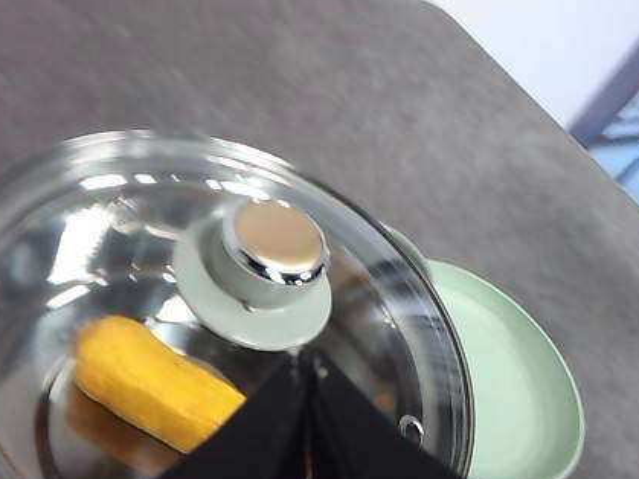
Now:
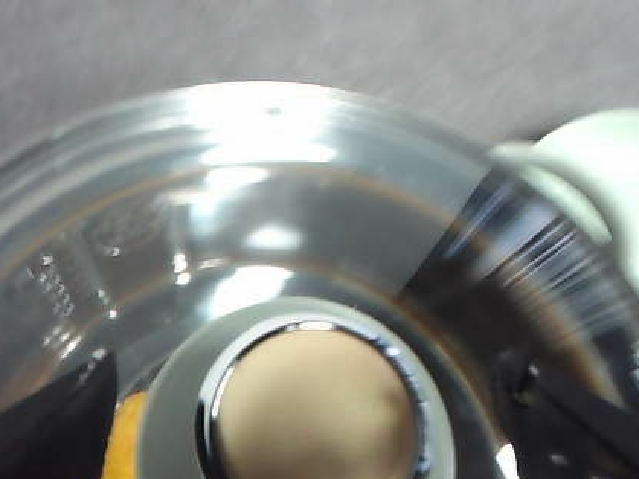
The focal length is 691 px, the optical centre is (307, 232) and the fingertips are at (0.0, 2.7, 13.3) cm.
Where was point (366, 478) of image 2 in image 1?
[298, 254]
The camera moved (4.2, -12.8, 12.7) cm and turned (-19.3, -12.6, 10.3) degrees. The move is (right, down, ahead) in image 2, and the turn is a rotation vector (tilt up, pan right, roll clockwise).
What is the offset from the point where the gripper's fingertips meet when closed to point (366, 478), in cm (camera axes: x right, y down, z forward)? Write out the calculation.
Match in image 1: (298, 254)
Lens distortion: small
Corrected for the turn = (298, 254) rotated by (19.3, 12.6, -10.3) degrees = (438, -1)
Parallax in y = -1 - 478 = -479 px
Pixels from centre = -1 - 232 = -233 px
Depth = (focal length * move down - pixels from centre * move ahead) / parallax = (691 * (-12.8) - (-233) * 12.7) / (-479) = (-8844.8 - (-2959.1)) / (-479) = -5885.7 / (-479) = 12.3 cm
Right of the camera = (x - centre x) * depth / focal length = (366 - 307) * 12.3 / 691 = 1.1 cm
Down from the camera = (y - centre y) * depth / focal length = (478 - 232) * 12.3 / 691 = 4.4 cm
From the fingertips = (right, down, depth) - fingertips = (1.1, 4.4, 12.3) - (0.0, 2.7, 13.3) = (1.1, 1.7, -1.0) cm
Would the fingertips close on that exact spot? maybe
